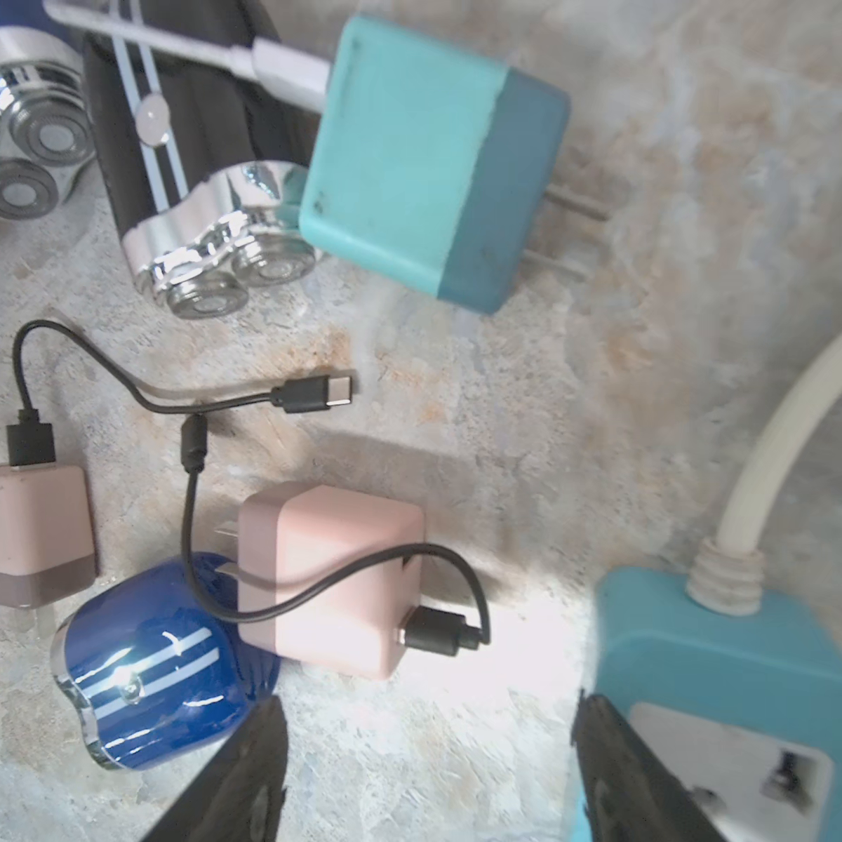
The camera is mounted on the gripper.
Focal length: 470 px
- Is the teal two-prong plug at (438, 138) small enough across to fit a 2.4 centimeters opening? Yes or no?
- No
